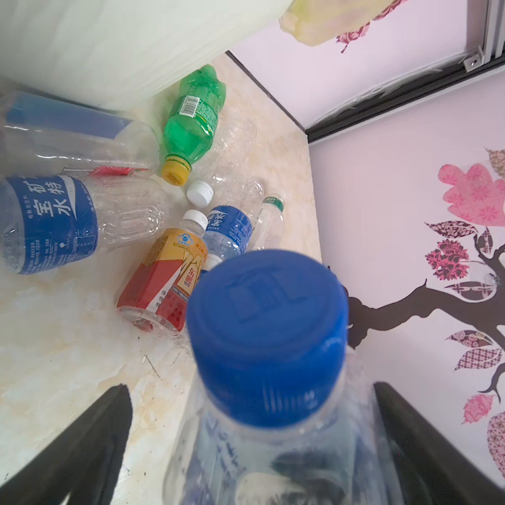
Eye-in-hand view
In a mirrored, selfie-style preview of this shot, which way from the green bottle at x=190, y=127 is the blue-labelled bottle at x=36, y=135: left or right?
right

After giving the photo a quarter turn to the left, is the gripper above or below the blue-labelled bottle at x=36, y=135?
above

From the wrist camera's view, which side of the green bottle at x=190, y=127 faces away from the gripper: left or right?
left

